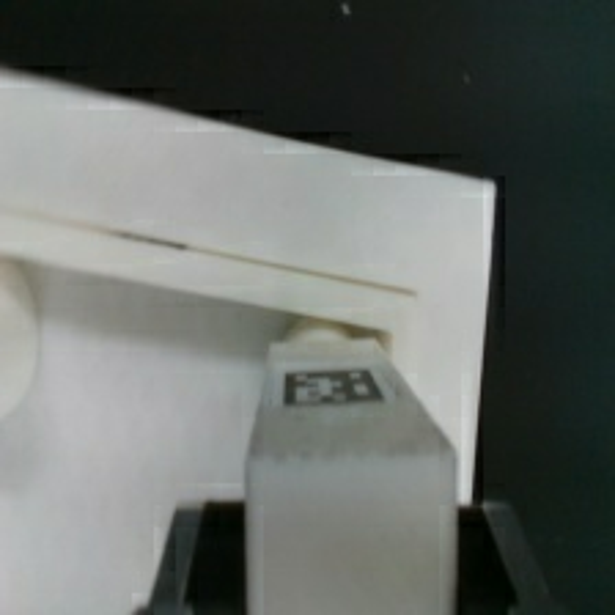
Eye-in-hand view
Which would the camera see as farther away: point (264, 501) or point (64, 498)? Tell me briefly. The farther one is point (64, 498).
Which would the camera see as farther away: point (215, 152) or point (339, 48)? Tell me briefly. The farther one is point (339, 48).
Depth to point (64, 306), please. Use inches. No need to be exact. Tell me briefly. Its depth is about 6 inches.
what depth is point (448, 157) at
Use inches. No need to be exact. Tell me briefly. Around 6 inches.
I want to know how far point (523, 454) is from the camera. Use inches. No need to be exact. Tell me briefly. About 6 inches.
